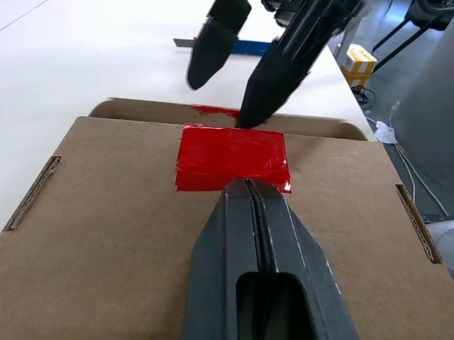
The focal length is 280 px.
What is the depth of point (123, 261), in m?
0.09
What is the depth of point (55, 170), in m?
0.11
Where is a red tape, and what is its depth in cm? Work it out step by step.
Location: (216, 156)
Edges: (177, 157), (286, 159)
Apparent size = √((286 - 177)² + (159 - 157)²) = 109 px
Real size ≈ 4.6 cm
Depth = focal length · real size / apparent size = 280 · 4.6 / 109 = 11.8 cm
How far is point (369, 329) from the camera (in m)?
0.08
